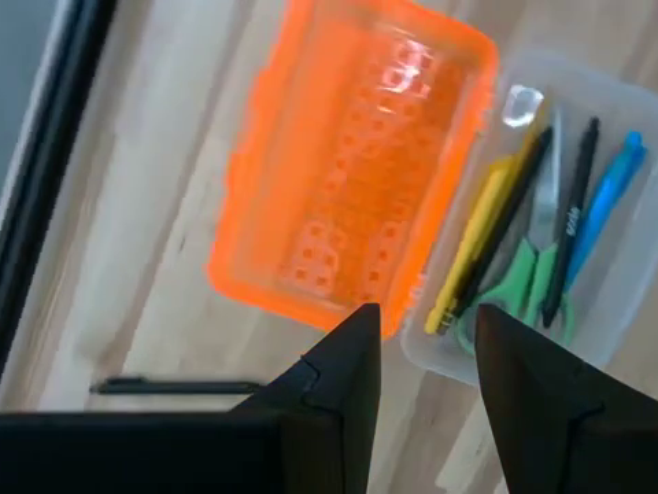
Query: How far is the lid at column 370, row 96 from my fingertips?
A. 23.9 cm
B. 45.2 cm
Result: A
Query: How far is the black pen at column 572, row 218 from my fingertips?
A. 9.9 cm
B. 98.3 cm
C. 45.7 cm
D. 21.3 cm
Result: D
Query: How far is the blue pen at column 624, row 169 from my fingertips?
A. 47.8 cm
B. 186.8 cm
C. 24.2 cm
D. 94.6 cm
Result: C
